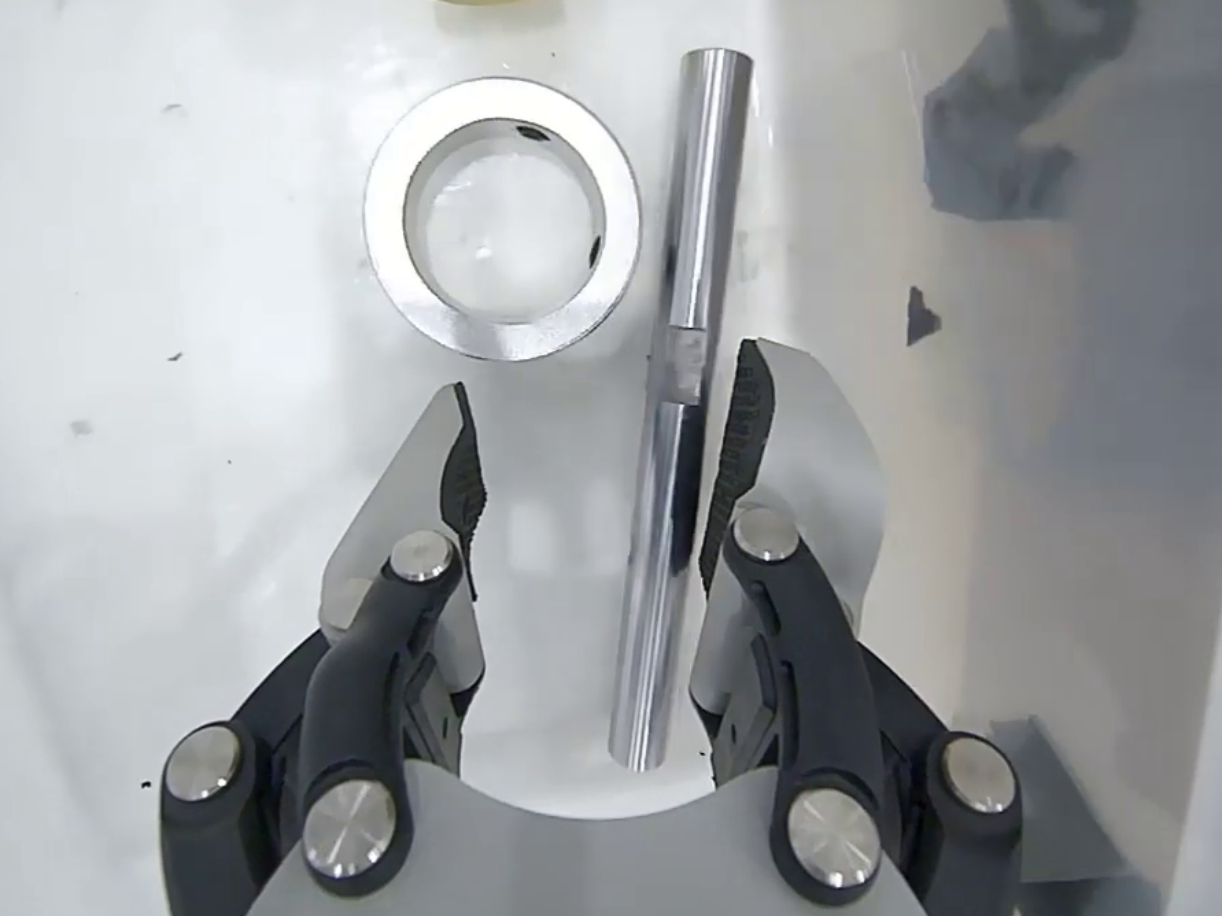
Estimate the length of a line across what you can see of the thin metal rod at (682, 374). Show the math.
Real span: about 15.2 cm
Opposite edges: (639, 770), (719, 49)
Span in the image = sqrt((719 - 639)^2 + (770 - 49)^2) = 725 px
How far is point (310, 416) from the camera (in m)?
0.133
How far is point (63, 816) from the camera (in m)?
0.143
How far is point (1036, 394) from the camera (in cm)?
8.3
